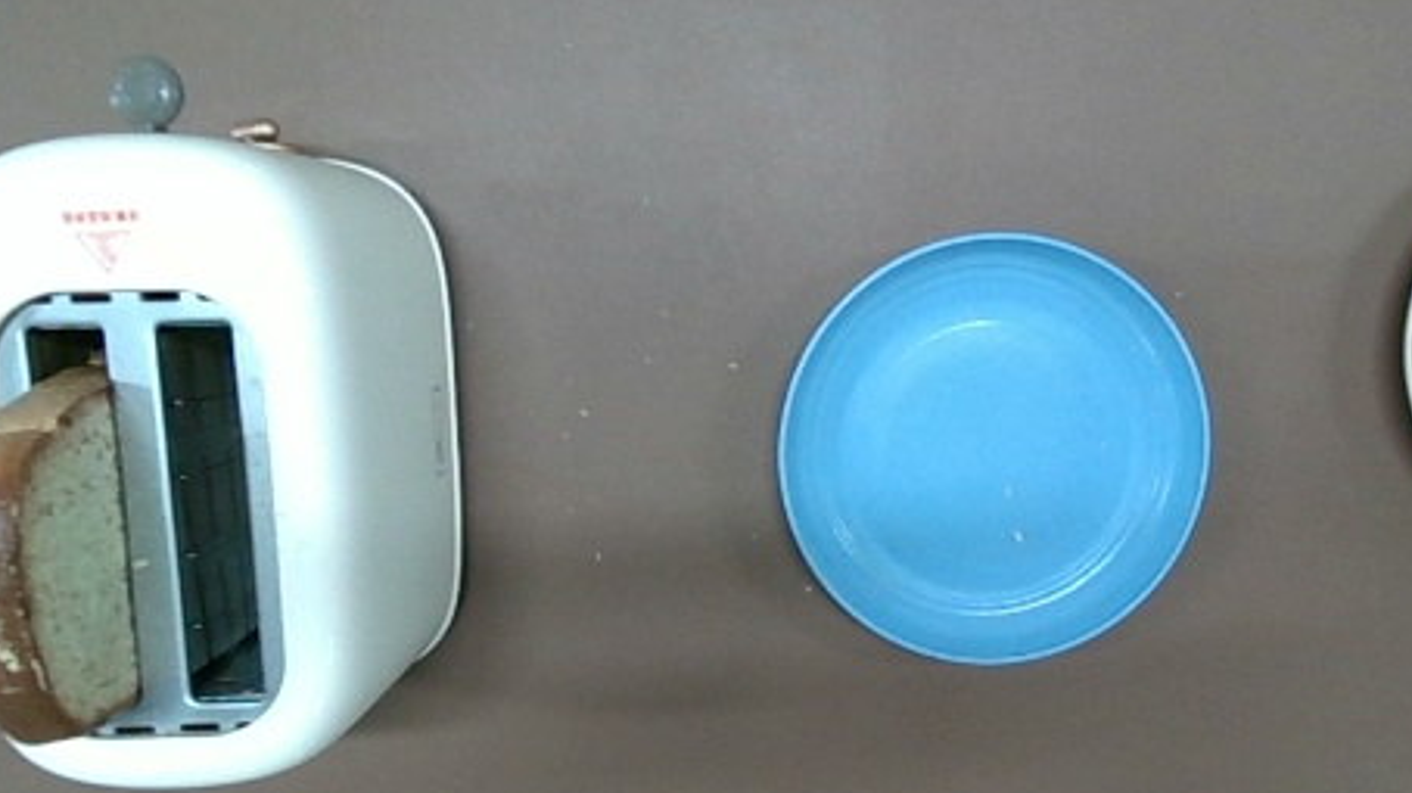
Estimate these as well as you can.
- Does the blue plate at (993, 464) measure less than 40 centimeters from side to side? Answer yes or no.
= Yes.
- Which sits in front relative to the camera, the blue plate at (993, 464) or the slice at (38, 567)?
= slice
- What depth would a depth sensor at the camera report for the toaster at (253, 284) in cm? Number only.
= 39.0
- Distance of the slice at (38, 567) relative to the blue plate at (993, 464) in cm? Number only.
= 38.2
